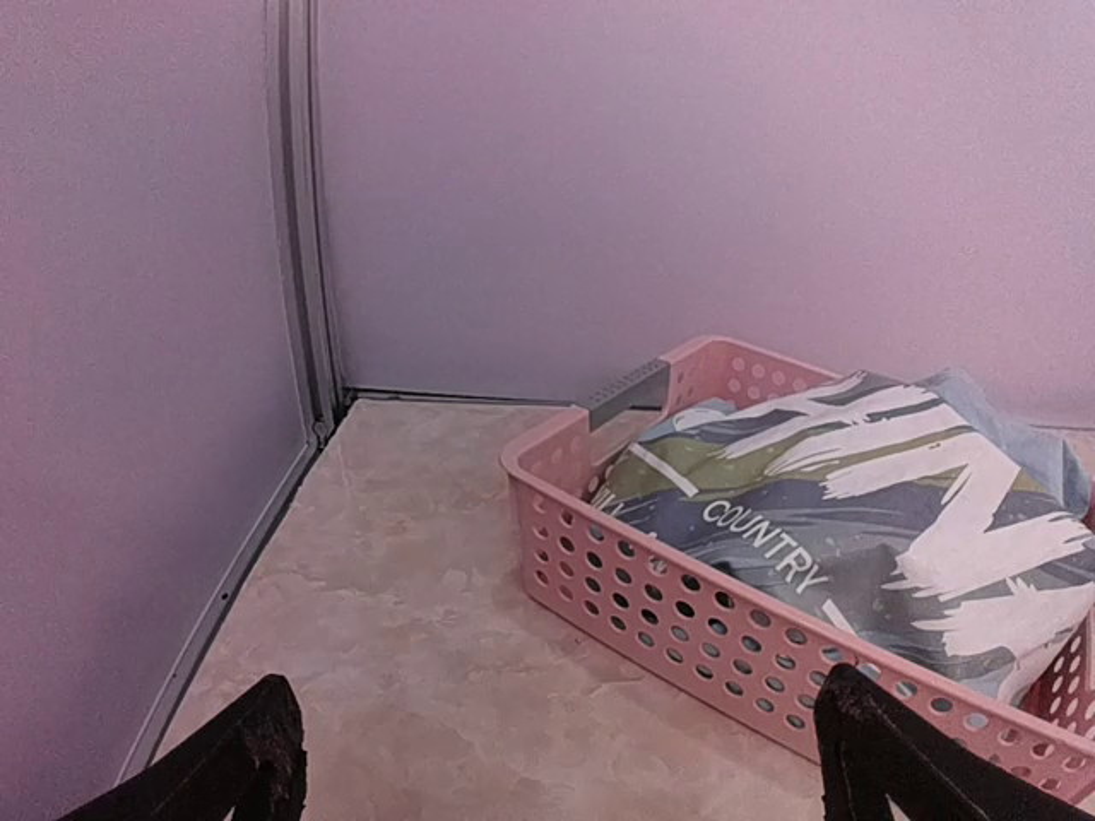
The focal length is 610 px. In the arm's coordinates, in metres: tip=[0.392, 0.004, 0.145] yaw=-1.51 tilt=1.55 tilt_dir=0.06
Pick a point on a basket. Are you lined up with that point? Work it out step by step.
Basket: pixel (731, 645)
Spot straight below the gripper: below the image
Error right in the image: about 0.071 m
Error up in the image: about 0.087 m
Image right, in the arm's axes = (cos(yaw), sin(yaw)) = (cos(-1.51), sin(-1.51)) = (0.061, -0.998)
Image up, in the arm's axes = (-sin(yaw), cos(yaw)) = (0.998, 0.061)
Move = error right * image right + error up * image up = 0.071 * (0.061, -0.998) + 0.087 * (0.998, 0.061) = (0.091, -0.066) m
Goal = tip + move = (0.392, 0.004) + (0.091, -0.066) = (0.483, -0.062) m
Distance to move = sqrt(0.091^2 + (-0.066)^2) = 0.112 m
Lined up (within 0.02 m)? 0.112 >= 0.02, so no
